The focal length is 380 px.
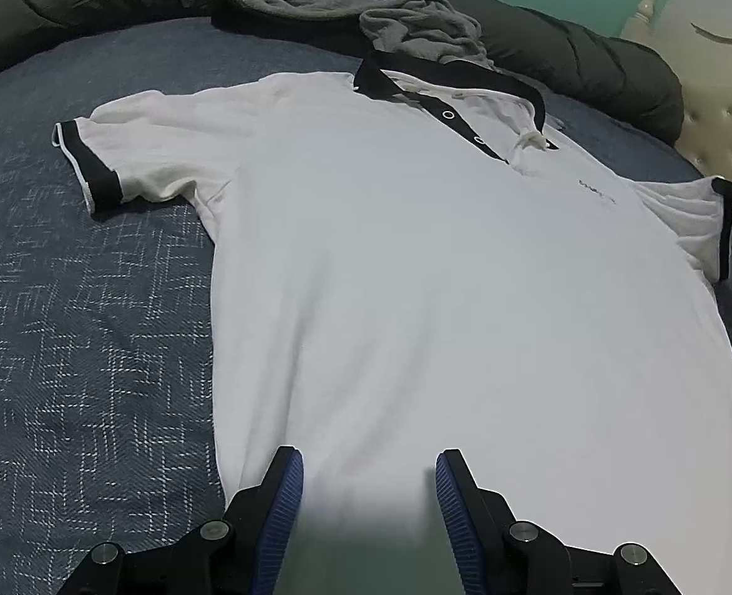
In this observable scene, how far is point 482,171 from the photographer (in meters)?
0.28

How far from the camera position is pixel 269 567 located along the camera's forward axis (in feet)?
0.22

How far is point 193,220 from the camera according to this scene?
0.588 feet

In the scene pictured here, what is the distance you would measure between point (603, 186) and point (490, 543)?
0.41m

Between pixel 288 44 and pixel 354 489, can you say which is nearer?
pixel 354 489

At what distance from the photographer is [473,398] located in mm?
147

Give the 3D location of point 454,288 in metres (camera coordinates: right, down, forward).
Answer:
(0.043, -0.005, 0.186)

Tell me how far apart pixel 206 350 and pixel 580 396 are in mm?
167

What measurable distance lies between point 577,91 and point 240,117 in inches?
34.49

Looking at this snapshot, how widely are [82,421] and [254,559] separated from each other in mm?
86

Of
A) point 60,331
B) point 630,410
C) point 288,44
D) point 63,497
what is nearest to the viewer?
point 63,497

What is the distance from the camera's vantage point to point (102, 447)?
0.328 ft

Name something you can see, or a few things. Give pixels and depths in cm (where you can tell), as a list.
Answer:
- white polo shirt (427, 303): 17.5 cm
- black collar (375, 82): 35.3 cm
- blue woven bedspread (23, 366)

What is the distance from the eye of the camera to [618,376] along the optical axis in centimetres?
17.7

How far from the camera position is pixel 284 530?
0.274 ft

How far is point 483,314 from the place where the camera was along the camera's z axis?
0.588 feet

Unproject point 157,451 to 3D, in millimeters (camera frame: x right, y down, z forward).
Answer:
(-68, 48, 105)

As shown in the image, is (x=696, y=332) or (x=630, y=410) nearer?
(x=630, y=410)
